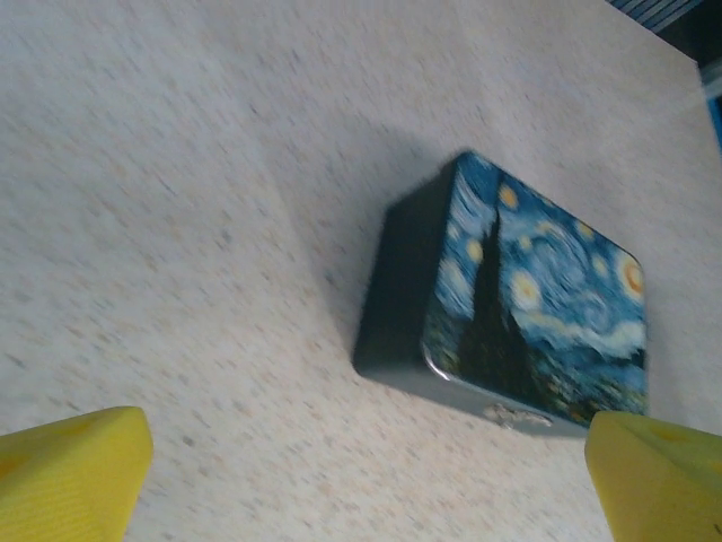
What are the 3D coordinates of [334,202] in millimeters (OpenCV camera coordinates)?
(-17, -43, 282)

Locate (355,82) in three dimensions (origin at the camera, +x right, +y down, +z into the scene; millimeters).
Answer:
(-4, -136, 318)

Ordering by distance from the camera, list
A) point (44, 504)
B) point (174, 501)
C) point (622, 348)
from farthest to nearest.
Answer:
point (622, 348), point (174, 501), point (44, 504)

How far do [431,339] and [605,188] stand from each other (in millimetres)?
359

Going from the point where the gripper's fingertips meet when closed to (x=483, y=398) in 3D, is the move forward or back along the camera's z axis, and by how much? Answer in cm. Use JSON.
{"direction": "forward", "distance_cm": 12.8}

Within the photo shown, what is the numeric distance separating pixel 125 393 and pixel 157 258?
66mm

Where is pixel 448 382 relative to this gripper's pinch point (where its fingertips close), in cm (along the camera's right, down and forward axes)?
(3.9, 1.7, 11.0)

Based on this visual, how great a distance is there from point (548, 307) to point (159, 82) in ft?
0.83

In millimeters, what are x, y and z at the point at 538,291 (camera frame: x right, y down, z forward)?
(99, 12, 244)

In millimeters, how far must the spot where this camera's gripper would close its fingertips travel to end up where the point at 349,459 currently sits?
167

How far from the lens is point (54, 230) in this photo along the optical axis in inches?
7.95

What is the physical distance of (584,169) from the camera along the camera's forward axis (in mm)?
444

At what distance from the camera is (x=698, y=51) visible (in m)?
0.67

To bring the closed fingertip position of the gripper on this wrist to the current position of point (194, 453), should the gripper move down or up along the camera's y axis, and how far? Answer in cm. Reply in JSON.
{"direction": "down", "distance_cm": 5.3}

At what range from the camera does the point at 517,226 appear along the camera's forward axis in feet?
0.82

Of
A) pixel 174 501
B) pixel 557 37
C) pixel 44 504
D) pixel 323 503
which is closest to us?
pixel 44 504

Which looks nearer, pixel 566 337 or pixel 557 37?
pixel 566 337

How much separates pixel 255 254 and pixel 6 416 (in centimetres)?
13.0

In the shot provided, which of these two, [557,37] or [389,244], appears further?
[557,37]

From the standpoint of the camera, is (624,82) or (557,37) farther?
(624,82)

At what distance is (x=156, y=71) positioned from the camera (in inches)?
9.66

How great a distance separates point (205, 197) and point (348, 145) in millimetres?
107

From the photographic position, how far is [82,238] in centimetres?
20.7

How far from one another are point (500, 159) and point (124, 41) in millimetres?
289

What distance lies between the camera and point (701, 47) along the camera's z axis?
0.66 metres

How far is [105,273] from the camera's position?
0.21m

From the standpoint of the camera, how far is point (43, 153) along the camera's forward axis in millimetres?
208
